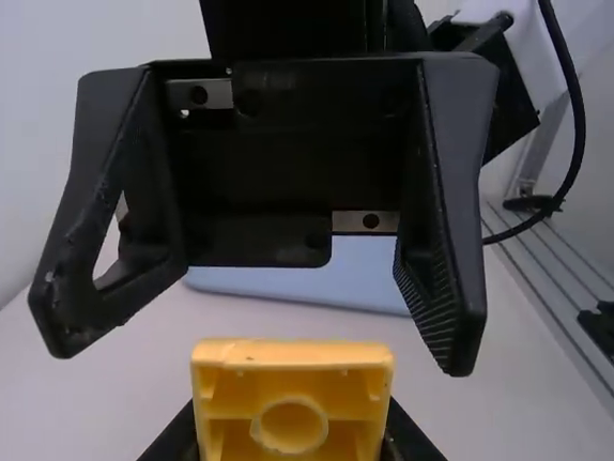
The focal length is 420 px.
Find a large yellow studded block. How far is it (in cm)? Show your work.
Pixel: (291, 414)
Edges: (197, 426), (384, 426)
Apparent span = 384 − 197 = 187 px
True span ≈ 3.2 cm
Distance from the camera = focal length × true span / apparent span = 420 × 3.2 / 187 = 7.2 cm
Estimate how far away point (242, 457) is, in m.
0.07
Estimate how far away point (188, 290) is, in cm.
54.5
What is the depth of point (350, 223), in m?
0.15
